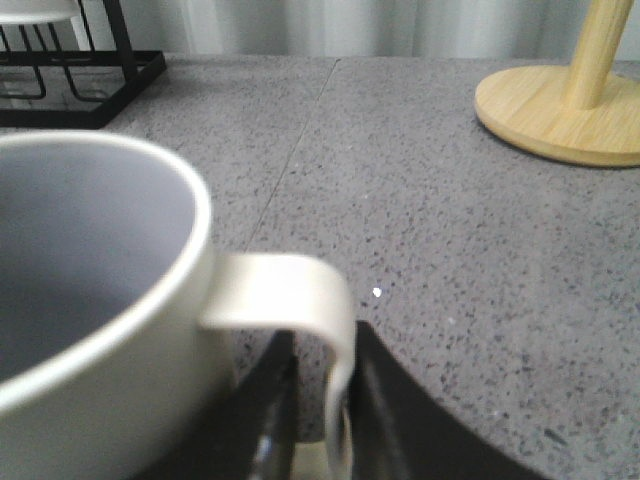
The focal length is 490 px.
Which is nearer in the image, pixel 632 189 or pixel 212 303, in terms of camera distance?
pixel 212 303

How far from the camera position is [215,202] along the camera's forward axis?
0.261m

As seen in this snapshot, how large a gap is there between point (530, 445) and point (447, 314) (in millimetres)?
55

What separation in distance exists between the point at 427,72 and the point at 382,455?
1.265ft

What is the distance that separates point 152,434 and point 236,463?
0.022m

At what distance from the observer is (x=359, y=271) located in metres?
0.214

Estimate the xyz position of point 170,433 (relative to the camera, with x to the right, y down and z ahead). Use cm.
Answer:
(-2.4, 3.4, 8.2)

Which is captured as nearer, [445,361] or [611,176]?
[445,361]

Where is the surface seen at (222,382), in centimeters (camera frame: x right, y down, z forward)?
(-1.9, 3.0, 9.8)

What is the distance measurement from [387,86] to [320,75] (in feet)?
0.200

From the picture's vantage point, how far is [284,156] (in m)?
0.301

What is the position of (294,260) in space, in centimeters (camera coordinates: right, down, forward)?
(-0.4, 0.6, 9.1)

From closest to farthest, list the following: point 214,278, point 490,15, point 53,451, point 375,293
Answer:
point 53,451
point 214,278
point 375,293
point 490,15

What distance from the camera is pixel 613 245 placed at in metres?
0.222

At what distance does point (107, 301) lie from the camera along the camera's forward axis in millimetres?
131

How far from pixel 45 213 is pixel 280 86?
30.3 centimetres

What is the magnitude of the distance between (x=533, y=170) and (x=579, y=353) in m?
0.131

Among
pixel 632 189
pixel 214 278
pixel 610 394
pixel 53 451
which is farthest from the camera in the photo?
pixel 632 189

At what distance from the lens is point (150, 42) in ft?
1.590

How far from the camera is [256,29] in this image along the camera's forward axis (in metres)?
0.468

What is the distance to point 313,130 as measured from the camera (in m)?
0.329

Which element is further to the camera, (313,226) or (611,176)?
(611,176)

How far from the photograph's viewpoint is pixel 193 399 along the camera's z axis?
0.085m
